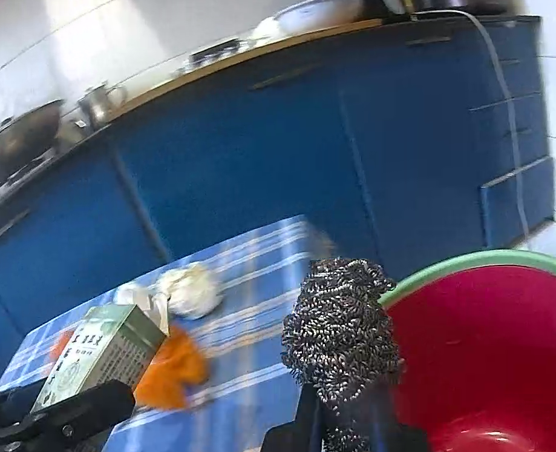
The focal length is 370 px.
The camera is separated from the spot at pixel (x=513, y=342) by 29 centimetres.
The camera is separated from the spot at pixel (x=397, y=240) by 90 centimetres.
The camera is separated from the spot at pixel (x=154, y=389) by 23 centimetres.
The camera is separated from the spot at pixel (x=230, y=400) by 23 centimetres.
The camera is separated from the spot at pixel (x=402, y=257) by 92 centimetres.
